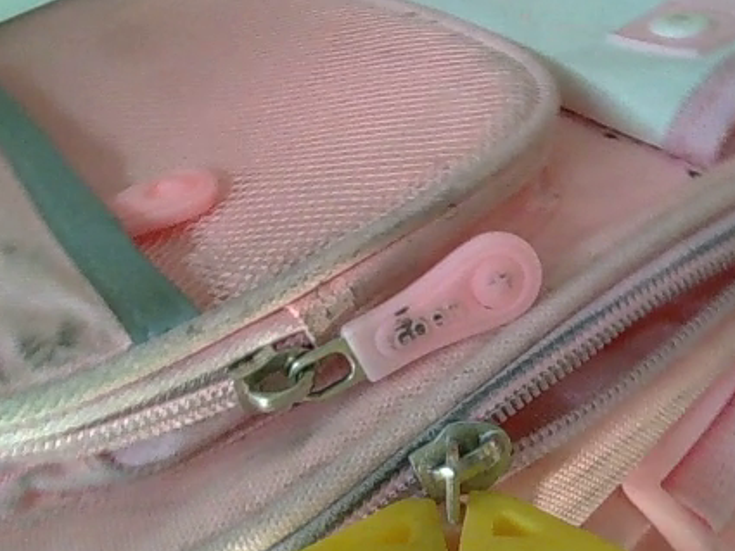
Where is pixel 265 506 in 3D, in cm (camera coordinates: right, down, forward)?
(-1.4, 3.2, 9.4)

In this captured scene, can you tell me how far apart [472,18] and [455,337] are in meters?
0.104

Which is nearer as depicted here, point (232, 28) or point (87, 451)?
point (87, 451)

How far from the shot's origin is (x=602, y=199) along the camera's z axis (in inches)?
5.20

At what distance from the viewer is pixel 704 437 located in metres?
0.107

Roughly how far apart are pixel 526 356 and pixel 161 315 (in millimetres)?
60

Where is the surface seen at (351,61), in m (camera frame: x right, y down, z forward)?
(-0.003, -0.051, 0.164)

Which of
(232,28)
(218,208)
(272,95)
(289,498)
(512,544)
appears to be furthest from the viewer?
(232,28)

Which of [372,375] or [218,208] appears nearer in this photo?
[372,375]

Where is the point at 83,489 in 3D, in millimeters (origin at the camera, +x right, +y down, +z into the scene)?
(-43, 33, 107)

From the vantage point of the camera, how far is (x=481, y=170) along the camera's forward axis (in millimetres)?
126

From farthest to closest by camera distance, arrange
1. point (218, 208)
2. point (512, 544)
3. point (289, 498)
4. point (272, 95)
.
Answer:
point (272, 95), point (218, 208), point (289, 498), point (512, 544)

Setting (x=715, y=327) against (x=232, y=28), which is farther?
(x=232, y=28)

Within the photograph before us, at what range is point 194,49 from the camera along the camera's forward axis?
187mm

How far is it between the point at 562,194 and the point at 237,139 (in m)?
0.072

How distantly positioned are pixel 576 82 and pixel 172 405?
109 mm

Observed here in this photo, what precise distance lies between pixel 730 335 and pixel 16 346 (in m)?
0.118

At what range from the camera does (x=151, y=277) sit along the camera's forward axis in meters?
0.124

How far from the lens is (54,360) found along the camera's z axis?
11.3 centimetres

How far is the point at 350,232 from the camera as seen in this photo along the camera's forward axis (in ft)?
0.397

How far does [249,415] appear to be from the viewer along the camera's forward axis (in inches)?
4.21

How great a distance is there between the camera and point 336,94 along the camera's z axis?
0.516ft
